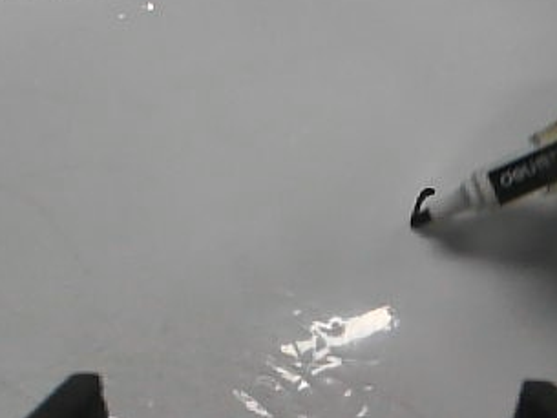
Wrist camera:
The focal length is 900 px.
For the spot at pixel (541,110) versus the marker at (541,170), closer to the camera is the marker at (541,170).
For the short hooked black stroke at (419,207) versus the spot at pixel (178,139), closer to the camera is the spot at pixel (178,139).
For the spot at pixel (203,278) versus the spot at pixel (315,62), closer to the camera is the spot at pixel (203,278).
The short hooked black stroke at (419,207) and the marker at (541,170) sit about 4.5 cm from each other.
The camera is separated from the spot at pixel (187,287) by 26.4 cm.
From where the picture was taken, the spot at pixel (282,349) is about 27.5 cm away.
